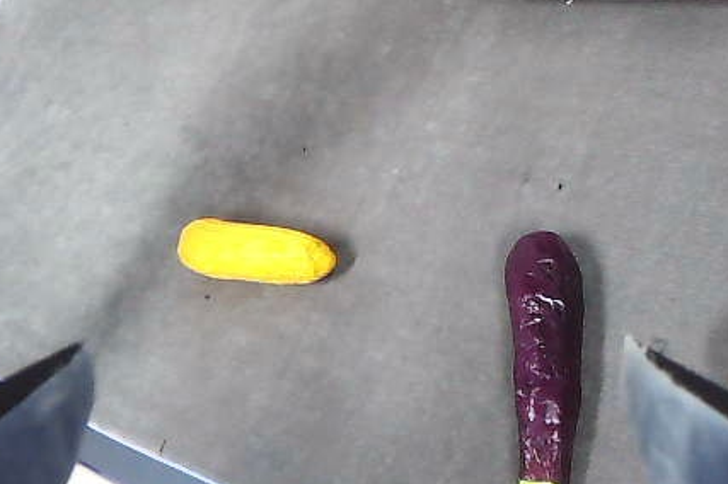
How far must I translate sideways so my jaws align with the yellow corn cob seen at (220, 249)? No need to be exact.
11 centimeters left.

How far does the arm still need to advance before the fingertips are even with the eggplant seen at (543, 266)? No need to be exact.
28 centimeters.

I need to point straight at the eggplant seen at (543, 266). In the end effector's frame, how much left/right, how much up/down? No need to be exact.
10 centimeters right, 11 centimeters down.

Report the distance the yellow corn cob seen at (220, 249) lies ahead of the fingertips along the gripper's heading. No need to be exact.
39 centimeters.

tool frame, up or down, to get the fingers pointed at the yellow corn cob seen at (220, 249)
Down.

